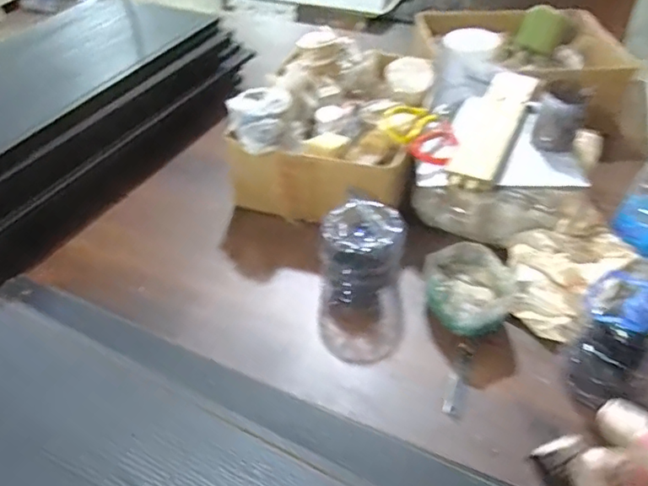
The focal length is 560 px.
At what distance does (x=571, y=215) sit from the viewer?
656mm

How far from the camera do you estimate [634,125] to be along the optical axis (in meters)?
1.09

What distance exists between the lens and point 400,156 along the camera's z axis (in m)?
0.73

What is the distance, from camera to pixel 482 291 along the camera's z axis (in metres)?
0.67

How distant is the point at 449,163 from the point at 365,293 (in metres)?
0.19

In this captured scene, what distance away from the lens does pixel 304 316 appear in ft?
2.25

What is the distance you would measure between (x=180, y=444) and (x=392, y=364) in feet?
0.82

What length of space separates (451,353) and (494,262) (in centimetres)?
12.3

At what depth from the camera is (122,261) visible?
30.44 inches

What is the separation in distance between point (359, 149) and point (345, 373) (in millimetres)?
301

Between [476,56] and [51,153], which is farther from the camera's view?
[476,56]

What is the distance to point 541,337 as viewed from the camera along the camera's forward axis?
662 millimetres

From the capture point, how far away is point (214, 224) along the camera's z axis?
2.680 feet

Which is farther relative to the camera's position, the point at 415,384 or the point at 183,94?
the point at 183,94

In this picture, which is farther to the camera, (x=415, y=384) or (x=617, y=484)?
(x=415, y=384)

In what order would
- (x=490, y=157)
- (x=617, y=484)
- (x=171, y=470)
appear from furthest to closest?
1. (x=490, y=157)
2. (x=171, y=470)
3. (x=617, y=484)

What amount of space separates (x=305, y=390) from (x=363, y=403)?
6.5cm

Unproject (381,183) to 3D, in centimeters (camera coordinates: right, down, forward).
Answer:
(7.7, -7.9, 74.6)

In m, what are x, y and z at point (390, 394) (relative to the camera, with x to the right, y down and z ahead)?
(0.072, 0.166, 0.615)

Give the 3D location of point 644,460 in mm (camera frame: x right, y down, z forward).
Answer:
(171, 116, 299)

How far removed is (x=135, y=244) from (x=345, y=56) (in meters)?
0.45

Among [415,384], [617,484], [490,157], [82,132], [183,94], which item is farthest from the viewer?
[183,94]

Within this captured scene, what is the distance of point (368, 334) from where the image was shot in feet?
2.19
